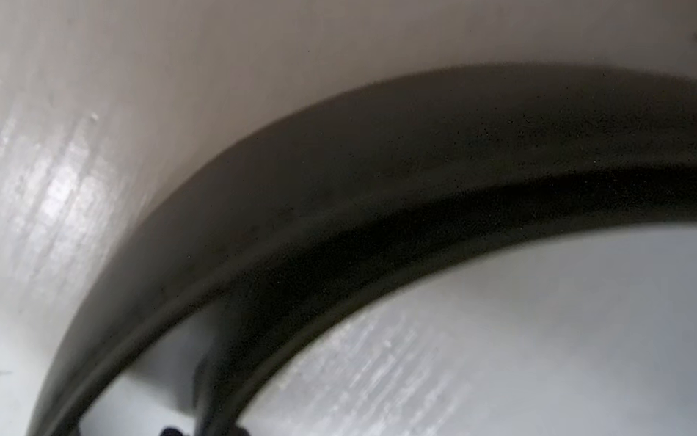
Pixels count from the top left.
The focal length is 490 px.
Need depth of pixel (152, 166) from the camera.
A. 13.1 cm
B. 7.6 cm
B.
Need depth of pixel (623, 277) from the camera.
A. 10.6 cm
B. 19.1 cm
A.
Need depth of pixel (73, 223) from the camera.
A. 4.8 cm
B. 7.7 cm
B.
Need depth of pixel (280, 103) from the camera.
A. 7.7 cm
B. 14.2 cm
A.
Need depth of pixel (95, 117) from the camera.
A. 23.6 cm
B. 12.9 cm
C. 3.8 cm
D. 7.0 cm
D.
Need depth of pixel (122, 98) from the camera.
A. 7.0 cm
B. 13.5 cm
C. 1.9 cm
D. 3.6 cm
A.
